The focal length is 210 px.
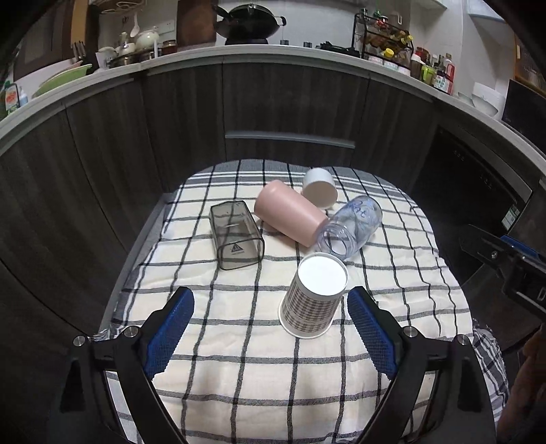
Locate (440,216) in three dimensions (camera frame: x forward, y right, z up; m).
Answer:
(0.738, 0.788, 0.069)

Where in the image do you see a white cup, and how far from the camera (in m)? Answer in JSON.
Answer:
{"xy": [321, 193], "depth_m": 0.380}

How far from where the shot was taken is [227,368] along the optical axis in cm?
20.1

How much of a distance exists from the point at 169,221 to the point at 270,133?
656 mm

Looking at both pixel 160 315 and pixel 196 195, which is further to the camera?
pixel 196 195

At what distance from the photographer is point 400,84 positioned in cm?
60.3

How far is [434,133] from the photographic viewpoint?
0.702 meters

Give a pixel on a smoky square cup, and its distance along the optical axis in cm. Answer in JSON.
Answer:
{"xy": [235, 236], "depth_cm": 27.9}

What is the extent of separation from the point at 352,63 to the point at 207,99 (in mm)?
606

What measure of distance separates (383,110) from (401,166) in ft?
1.069

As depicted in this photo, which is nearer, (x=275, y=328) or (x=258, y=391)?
(x=258, y=391)

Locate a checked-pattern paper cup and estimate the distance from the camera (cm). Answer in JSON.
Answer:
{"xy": [312, 299], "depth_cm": 18.6}

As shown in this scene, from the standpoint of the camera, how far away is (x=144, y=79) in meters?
0.606

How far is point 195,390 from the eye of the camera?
0.575ft

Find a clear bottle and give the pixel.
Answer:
[351,227]

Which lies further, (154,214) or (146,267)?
(154,214)

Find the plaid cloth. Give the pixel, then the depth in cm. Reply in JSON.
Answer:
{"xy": [239, 359], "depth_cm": 21.0}

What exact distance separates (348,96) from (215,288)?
2.823 ft

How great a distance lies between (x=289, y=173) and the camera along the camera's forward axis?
49.9 cm

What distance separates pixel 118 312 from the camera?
0.747ft

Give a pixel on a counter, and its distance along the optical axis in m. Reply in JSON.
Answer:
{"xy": [239, 55], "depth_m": 0.584}

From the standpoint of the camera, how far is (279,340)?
231 millimetres

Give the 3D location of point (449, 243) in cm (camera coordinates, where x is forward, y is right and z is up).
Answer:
(66.7, 78.3, -5.0)
